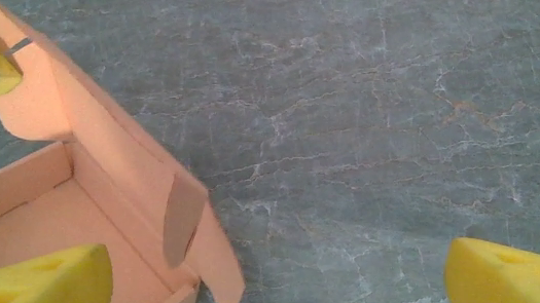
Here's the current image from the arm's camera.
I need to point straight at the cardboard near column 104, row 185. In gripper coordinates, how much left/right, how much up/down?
Aligning the claw with the cardboard near column 104, row 185 in gripper coordinates takes 4.9 inches left and 4.1 inches down.
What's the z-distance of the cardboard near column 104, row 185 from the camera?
As far as I can tell, the cardboard near column 104, row 185 is 11.4 inches from the camera.
